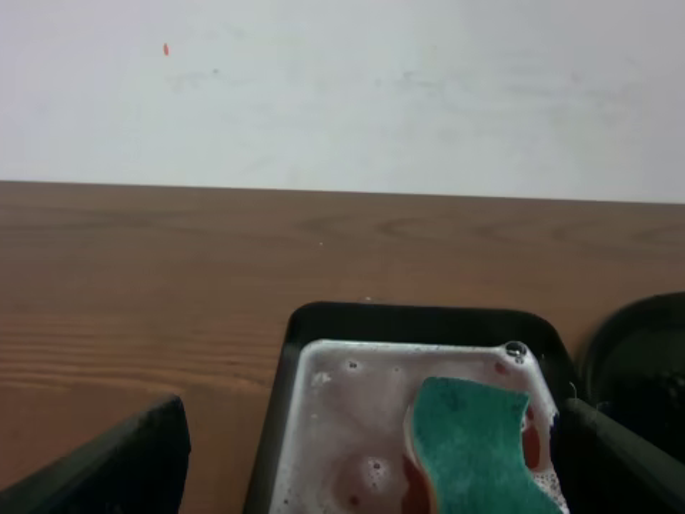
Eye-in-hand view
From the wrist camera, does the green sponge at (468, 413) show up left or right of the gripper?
Easy: right.
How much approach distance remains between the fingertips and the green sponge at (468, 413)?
Looks like 13.4 centimetres.
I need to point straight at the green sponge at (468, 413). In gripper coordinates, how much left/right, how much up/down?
You'd move 5.8 centimetres to the right and 13.0 centimetres down.
